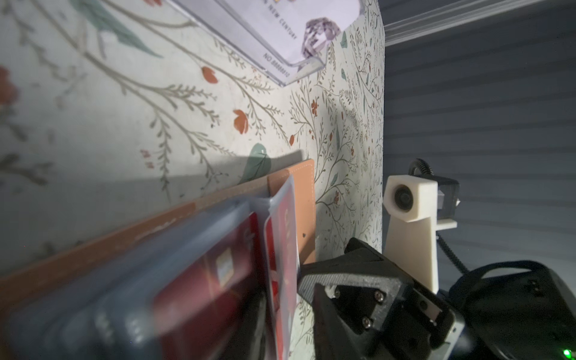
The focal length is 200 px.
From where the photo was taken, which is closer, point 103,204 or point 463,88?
point 103,204

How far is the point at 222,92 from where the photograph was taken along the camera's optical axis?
3.77 inches

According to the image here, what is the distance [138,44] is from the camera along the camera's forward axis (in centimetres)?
6.6

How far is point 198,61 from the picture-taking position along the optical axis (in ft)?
0.28

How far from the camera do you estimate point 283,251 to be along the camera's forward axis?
113 mm

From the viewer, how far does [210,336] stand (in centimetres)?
6.4

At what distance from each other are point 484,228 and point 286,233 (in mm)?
659

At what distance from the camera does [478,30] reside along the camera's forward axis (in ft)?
1.69

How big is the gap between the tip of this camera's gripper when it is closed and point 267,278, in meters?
0.01

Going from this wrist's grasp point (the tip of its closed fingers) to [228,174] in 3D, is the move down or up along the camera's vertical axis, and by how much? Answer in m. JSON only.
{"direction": "up", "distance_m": 0.053}

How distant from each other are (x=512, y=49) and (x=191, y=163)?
30.03 inches

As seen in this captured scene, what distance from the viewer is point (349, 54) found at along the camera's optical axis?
0.904 ft

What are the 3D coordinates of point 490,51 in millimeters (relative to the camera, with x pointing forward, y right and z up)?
(506, 507, 304)

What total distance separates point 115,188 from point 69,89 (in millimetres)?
27

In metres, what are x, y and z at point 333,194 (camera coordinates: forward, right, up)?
(0.234, 0.052, -0.015)

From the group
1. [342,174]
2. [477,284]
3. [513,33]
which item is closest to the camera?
[477,284]

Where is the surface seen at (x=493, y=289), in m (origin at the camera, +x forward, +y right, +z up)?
(0.168, 0.172, -0.085)

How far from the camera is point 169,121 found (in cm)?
7.6

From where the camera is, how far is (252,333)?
6.7 centimetres

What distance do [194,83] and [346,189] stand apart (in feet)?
0.78

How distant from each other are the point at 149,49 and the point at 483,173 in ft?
2.34

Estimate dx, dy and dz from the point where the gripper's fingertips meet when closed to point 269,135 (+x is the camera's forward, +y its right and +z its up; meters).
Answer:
(0.034, -0.011, 0.078)

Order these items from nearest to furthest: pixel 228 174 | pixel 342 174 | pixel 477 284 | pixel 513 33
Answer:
pixel 228 174
pixel 477 284
pixel 342 174
pixel 513 33

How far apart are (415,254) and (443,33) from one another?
664 mm

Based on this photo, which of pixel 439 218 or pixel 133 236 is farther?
pixel 439 218

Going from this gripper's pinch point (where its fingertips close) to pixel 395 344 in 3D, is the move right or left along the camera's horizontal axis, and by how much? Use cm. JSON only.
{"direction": "right", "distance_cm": 8.4}

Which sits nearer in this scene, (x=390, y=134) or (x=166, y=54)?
(x=166, y=54)
